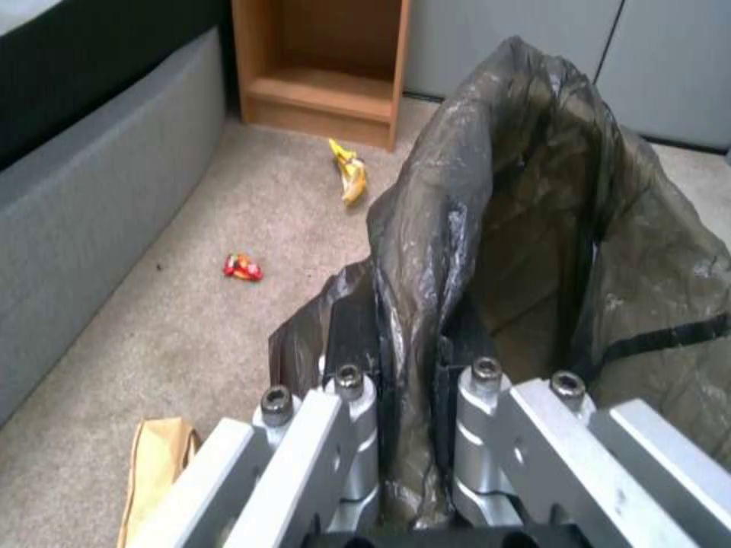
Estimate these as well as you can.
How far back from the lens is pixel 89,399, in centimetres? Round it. 44 cm.
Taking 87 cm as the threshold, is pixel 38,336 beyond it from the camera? Nope.
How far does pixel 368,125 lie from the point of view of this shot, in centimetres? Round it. 88 cm.
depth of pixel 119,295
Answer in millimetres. 536 mm.
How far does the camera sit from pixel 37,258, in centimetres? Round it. 40 cm.
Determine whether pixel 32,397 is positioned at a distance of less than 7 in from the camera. Nope.
